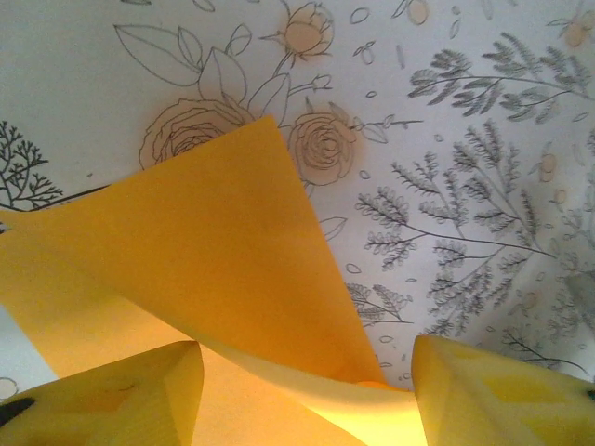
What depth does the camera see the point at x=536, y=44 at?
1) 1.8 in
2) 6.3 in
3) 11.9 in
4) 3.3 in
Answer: 2
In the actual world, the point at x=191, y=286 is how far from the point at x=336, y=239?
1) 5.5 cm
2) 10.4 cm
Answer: 1
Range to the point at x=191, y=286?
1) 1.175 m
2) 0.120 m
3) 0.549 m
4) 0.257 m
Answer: 2
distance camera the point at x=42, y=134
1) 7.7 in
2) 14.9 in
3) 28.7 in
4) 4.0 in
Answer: 4
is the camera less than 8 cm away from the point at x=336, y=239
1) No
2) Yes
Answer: 1
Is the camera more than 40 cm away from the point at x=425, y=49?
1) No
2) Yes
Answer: 1
